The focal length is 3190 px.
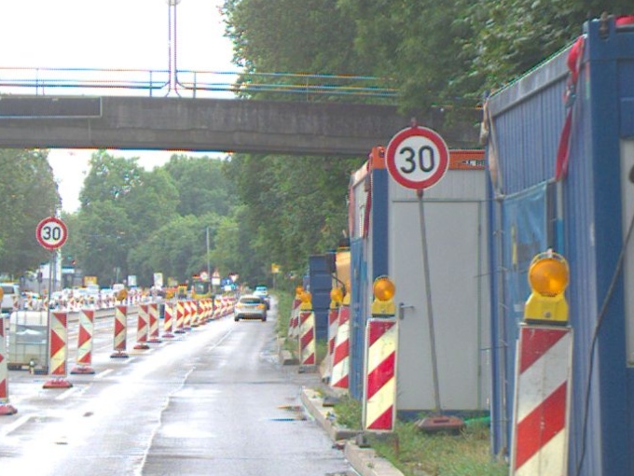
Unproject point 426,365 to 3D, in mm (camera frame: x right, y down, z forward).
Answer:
(1014, 1167, 29634)

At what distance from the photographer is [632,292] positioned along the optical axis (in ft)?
56.7

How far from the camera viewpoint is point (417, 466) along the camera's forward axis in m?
25.9

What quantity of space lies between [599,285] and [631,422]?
58.8 inches

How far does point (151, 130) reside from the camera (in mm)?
70749

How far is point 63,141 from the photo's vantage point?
196ft

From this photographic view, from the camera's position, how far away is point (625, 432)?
17318mm

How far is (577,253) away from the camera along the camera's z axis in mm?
19046

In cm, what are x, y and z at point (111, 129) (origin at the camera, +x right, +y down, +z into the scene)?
(-455, -239, 7073)

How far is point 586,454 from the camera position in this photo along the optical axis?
16.5 metres

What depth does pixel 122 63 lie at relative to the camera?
71.0 m

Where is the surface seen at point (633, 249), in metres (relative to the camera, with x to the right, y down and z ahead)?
(1.70, 0.06, 17.29)

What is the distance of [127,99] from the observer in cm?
7024
